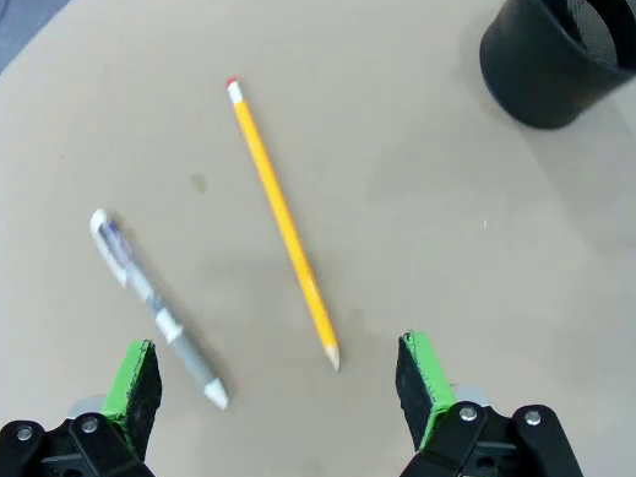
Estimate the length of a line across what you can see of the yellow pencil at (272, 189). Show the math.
Actual size: about 18.2 cm
Endpoints: (231, 79), (339, 367)
Apparent size = sqrt((339 - 231)^2 + (367 - 79)^2) = 308 px
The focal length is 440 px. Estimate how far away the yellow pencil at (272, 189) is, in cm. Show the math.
Distance from the camera = focal length * actual size / apparent size = 440 * 18.2 / 308 = 26.0 cm
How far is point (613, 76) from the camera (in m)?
0.140
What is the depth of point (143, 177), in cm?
27.4
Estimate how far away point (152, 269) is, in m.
0.269
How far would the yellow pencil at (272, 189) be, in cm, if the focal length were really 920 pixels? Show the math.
Distance from the camera = focal length * actual size / apparent size = 920 * 18.2 / 308 = 54.4 cm
